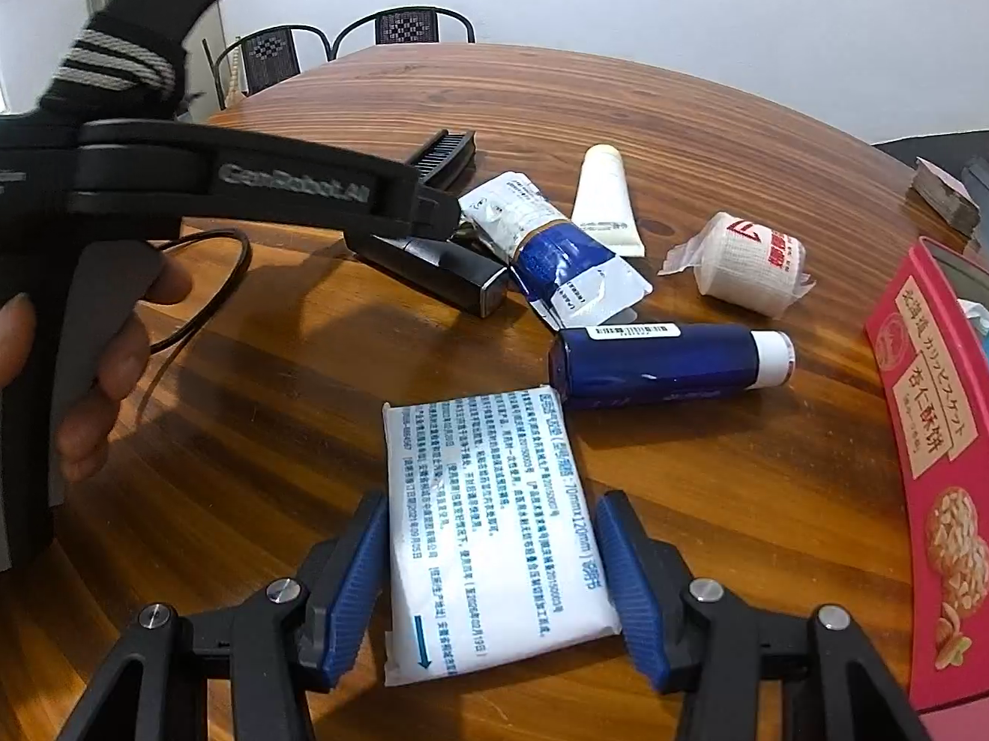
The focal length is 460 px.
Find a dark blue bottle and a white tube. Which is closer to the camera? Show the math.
Dark blue bottle: at (650, 361), depth ≈ 13.4 cm
White tube: at (600, 205), depth ≈ 20.4 cm
Depths: 13.4 < 20.4
Closer: dark blue bottle
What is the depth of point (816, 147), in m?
0.372
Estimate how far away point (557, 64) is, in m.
0.494
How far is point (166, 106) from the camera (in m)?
0.070
